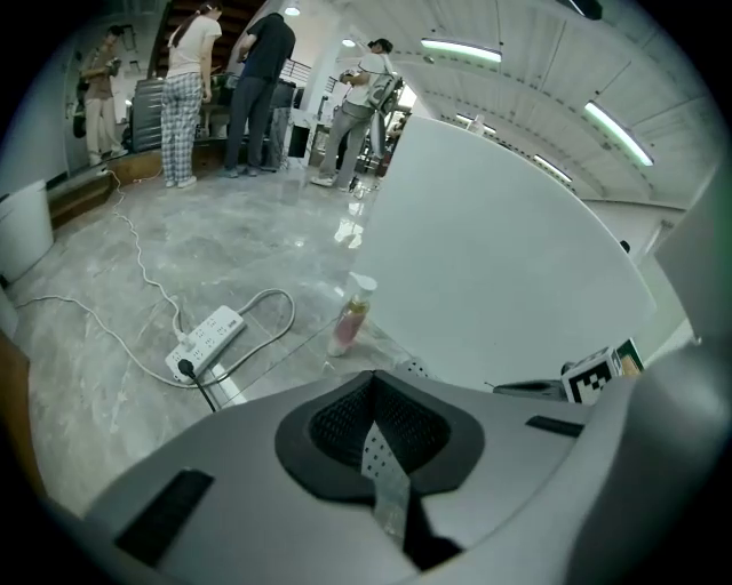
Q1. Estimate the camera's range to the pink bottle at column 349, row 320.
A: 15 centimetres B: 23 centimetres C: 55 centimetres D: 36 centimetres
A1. D

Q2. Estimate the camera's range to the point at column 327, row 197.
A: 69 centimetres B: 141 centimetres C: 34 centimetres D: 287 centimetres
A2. B

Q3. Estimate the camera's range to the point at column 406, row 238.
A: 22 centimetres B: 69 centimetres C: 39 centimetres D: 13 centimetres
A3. C

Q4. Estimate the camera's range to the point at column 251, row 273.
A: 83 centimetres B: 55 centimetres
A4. B

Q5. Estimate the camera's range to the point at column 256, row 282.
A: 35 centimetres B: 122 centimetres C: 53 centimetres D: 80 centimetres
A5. C

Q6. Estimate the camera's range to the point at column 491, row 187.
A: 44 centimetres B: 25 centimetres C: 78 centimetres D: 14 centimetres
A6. B

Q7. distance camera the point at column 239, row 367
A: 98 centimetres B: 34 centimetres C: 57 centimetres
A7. B

